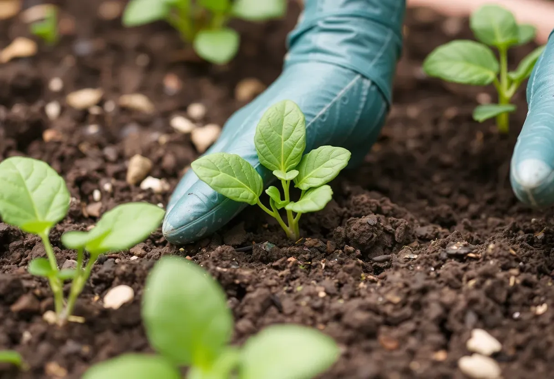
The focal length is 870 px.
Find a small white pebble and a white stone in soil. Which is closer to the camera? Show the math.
Small white pebble: at (483, 343), depth ~ 34.6 cm
White stone in soil: at (84, 98), depth ~ 53.0 cm
Depths: 34.6 < 53.0
Closer: small white pebble
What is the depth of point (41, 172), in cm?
37.7
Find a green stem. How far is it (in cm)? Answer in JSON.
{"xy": [503, 92], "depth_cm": 47.7}
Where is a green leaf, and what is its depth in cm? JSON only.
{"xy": [186, 313], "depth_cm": 31.7}
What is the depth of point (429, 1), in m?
0.642
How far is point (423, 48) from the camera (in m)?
0.601
